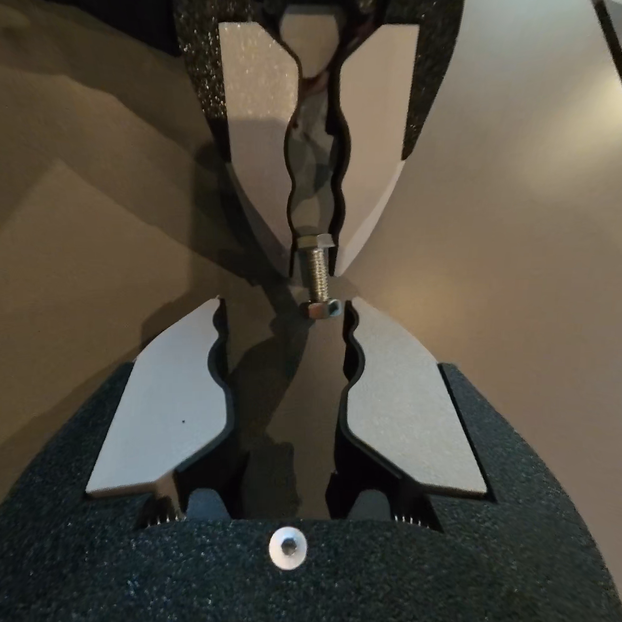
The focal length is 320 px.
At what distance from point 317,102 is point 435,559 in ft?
0.740

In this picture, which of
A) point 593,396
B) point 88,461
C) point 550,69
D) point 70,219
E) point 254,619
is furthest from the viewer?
point 550,69

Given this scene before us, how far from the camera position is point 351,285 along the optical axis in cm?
17.6

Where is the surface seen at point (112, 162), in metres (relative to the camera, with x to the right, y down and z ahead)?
(-0.095, -0.070, 0.149)

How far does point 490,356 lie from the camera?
19.5cm

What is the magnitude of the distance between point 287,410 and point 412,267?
0.364ft

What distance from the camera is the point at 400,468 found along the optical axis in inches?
2.47

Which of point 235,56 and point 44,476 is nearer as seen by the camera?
point 44,476

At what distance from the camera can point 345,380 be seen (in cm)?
16.0

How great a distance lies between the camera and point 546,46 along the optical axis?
1.001 ft

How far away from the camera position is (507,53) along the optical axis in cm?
28.2

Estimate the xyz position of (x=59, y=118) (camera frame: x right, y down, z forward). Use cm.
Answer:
(-11.8, -8.9, 14.5)

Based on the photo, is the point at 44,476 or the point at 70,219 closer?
the point at 44,476

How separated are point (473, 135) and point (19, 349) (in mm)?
295

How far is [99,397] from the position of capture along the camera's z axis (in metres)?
0.074

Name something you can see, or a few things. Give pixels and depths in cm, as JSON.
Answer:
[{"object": "nut", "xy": [321, 310], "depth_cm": 14.4}, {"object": "bolt", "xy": [313, 273], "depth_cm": 14.5}]

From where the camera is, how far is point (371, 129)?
12.8 cm

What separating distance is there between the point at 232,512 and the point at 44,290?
12.1cm
